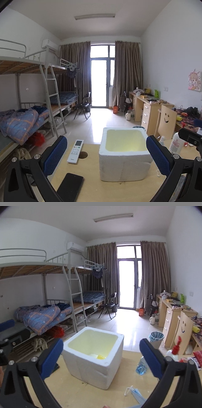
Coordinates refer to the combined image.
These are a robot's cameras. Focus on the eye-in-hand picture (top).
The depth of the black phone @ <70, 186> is 23 centimetres.
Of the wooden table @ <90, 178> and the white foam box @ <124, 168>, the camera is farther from the wooden table.
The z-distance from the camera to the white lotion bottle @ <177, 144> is 31 centimetres.
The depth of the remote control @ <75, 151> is 43 centimetres.
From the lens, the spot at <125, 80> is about 347 centimetres away.
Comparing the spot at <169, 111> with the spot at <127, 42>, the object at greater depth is the spot at <127, 42>.
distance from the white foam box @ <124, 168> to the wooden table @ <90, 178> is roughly 16 centimetres
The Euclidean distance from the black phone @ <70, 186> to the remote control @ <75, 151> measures 21 centimetres.
